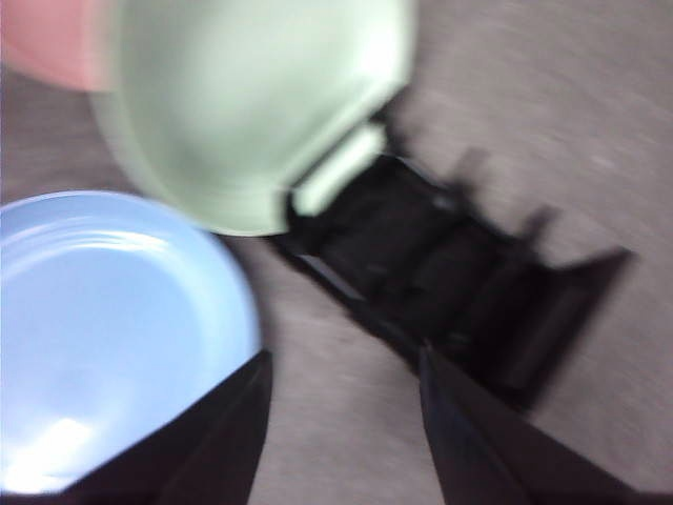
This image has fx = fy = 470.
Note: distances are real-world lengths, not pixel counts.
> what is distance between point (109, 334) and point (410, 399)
0.188 m.
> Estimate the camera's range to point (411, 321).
0.306 m.
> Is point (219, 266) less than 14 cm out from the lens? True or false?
False.
